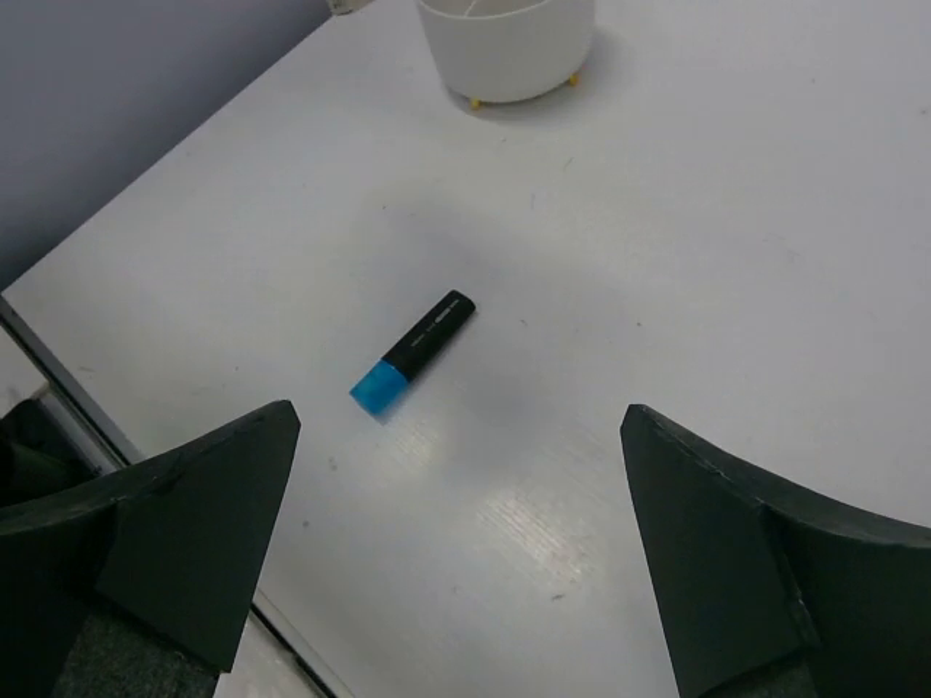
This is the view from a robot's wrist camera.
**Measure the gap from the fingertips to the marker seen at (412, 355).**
9.5in

